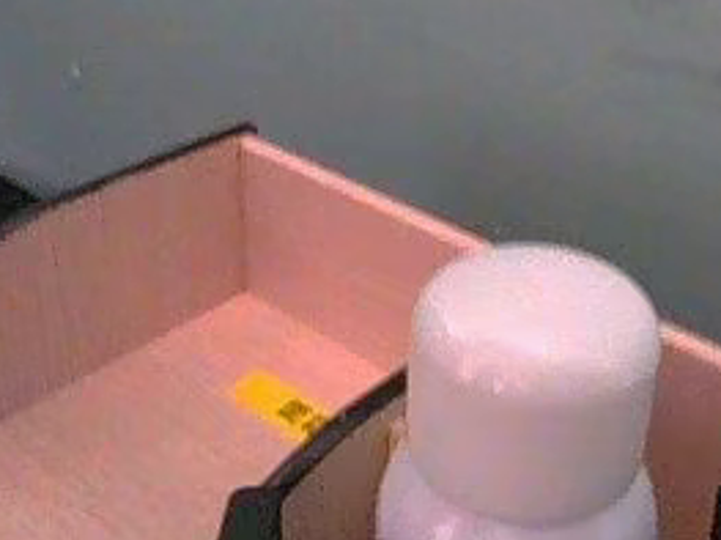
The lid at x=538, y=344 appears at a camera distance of 0.142 m.
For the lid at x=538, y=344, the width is 0.033 m.
